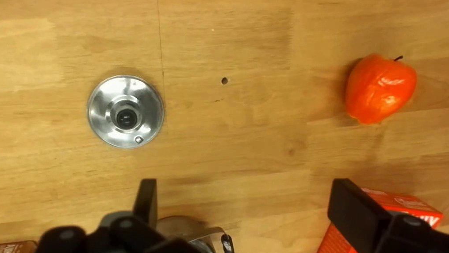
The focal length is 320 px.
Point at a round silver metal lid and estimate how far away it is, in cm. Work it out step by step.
Location: (124, 107)
Opposite edges: (87, 111), (163, 111)
Apparent size = 163 − 87 = 76 px
Actual size ≈ 9.2 cm
Depth = focal length × actual size ÷ apparent size = 320 × 9.2 ÷ 76 = 38.7 cm
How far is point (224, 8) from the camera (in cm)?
38.1
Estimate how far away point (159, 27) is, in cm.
37.9
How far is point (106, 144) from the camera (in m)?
0.42
